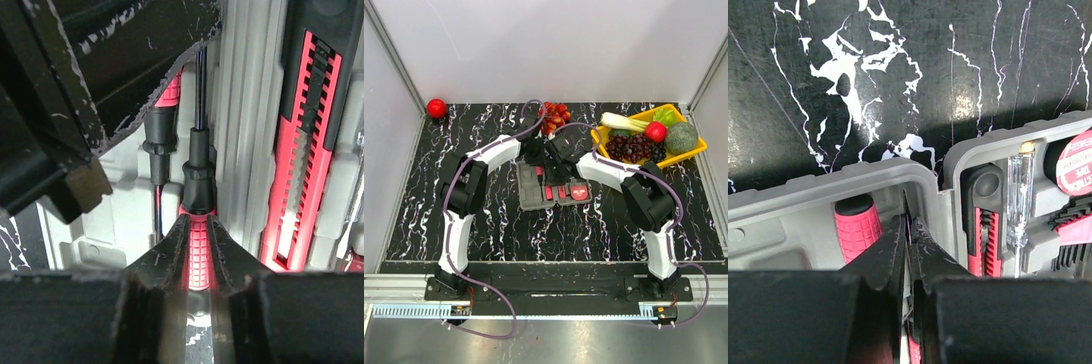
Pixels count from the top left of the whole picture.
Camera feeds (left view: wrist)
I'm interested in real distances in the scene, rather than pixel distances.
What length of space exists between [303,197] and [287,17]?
0.255 feet

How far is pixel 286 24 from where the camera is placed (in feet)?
0.367

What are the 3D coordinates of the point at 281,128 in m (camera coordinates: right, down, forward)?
(0.044, -0.024, 0.129)

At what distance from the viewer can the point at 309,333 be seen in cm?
2.9

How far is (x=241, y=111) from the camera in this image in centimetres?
13.0

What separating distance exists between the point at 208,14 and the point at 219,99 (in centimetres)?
3.5

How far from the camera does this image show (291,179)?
0.137m

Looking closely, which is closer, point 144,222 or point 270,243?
point 270,243

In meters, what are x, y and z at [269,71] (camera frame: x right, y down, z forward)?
(0.036, -0.045, 0.119)

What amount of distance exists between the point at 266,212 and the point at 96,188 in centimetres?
10.9

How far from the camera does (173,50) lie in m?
0.097

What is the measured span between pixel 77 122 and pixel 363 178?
11.8 cm

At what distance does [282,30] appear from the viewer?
0.113m

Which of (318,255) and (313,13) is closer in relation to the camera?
(313,13)

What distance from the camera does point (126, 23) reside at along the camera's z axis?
0.078 metres

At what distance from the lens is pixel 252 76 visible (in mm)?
121

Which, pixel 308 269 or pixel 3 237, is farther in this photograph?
pixel 3 237
